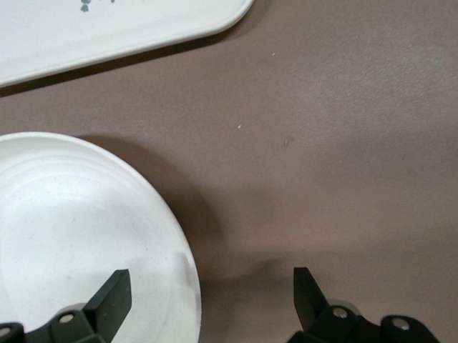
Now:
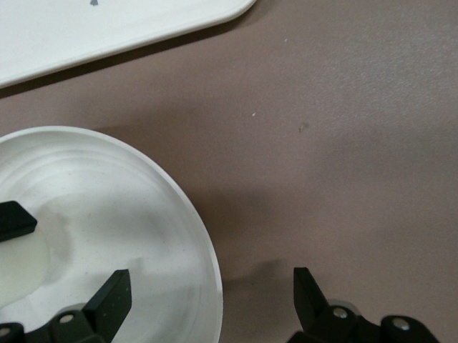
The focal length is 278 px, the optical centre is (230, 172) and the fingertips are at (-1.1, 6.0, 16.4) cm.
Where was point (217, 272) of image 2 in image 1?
[195, 277]
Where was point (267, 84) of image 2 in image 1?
[253, 97]
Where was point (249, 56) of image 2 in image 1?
[237, 69]
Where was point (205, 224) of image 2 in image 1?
[185, 234]
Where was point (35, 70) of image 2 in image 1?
[22, 74]
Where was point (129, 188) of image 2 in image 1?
[113, 195]
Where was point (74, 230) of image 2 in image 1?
[57, 234]
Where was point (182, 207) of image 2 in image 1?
[165, 217]
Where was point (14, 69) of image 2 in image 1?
[2, 72]
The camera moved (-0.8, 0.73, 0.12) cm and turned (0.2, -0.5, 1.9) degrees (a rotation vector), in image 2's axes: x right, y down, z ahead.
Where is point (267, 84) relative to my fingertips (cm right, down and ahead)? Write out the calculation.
Same point in image 1: (253, 97)
Lens distortion: small
Without the rotation = (253, 97) rotated by (-0.2, 0.5, -1.9) degrees = (253, 97)
Disparity in x = 253 − 267 = -14 px
Pixels from centre = 253 − 230 = 23 px
Depth = (focal length × move right − pixels from centre × move ahead) / disparity = (278 × (-0.8) − 23 × 0.12) / (-14) = (-222.4 − 2.76) / (-14) = -225.16 / (-14) = 16.1 cm
Right of the camera = (x − centre x) × depth / focal length = (267 − 230) × 16.1 / 278 = 2.1 cm
Down from the camera = (y − centre y) × depth / focal length = (84 − 172) × 16.1 / 278 = -5.1 cm
Offset = (right, down, depth) − fingertips = (2.1, -5.1, 16.1) − (-1.1, 6.0, 16.4) = (3.2, -11.1, -0.3) cm
Would closing now pinch that exact spot? no
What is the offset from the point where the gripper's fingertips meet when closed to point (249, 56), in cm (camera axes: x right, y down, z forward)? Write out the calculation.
Same point in image 1: (237, 69)
Lens distortion: small
Without the rotation = (237, 69) rotated by (-0.2, 0.5, -1.9) degrees = (236, 70)
Disparity in y = 70 − 56 = 14 px
Pixels from centre = 70 − 172 = -102 px
Depth = (focal length × move down − pixels from centre × move ahead) / disparity = (278 × 0.73 − (-102) × 0.12) / 14 = (202.94 − (-12.24)) / 14 = 215.18 / 14 = 15.4 cm
Right of the camera = (x − centre x) × depth / focal length = (249 − 230) × 15.4 / 278 = 1.1 cm
Down from the camera = (y − centre y) × depth / focal length = (56 − 172) × 15.4 / 278 = -6.4 cm
Offset = (right, down, depth) − fingertips = (1.1, -6.4, 15.4) − (-1.1, 6.0, 16.4) = (2.2, -12.4, -1.0) cm
Would closing now pinch that exact spot? no
